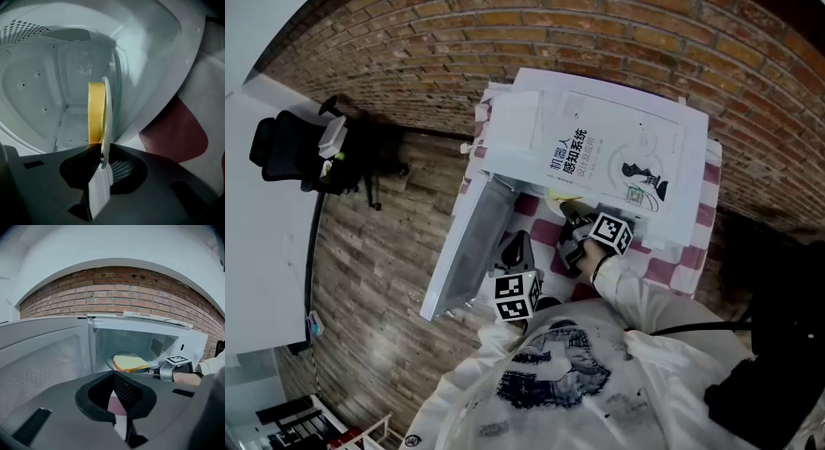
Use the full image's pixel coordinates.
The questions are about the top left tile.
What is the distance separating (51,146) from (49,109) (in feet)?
0.439

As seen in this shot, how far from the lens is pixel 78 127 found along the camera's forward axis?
0.859 ft

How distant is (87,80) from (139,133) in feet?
0.869

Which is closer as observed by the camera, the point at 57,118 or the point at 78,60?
the point at 78,60

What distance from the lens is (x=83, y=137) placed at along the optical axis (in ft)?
0.770

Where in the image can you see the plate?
(107, 105)

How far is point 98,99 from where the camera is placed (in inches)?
3.55

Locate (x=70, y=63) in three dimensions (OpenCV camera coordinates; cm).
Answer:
(-15.4, -18.3, 18.5)

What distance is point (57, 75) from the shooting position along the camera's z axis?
0.190m

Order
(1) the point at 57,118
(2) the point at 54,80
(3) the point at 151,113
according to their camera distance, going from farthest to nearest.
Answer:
1. (1) the point at 57,118
2. (2) the point at 54,80
3. (3) the point at 151,113

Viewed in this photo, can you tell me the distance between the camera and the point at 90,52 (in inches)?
6.71

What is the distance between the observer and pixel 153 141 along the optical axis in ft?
0.261

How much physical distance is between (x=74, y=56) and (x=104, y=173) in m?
0.417

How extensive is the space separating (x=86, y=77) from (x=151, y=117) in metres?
0.268

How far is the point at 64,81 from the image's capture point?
0.227 metres

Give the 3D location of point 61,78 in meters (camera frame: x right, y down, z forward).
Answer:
(-0.208, -0.141, 0.213)

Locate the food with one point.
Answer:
(94,112)

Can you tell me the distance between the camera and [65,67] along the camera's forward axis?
0.626 feet

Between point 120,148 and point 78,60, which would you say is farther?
point 78,60
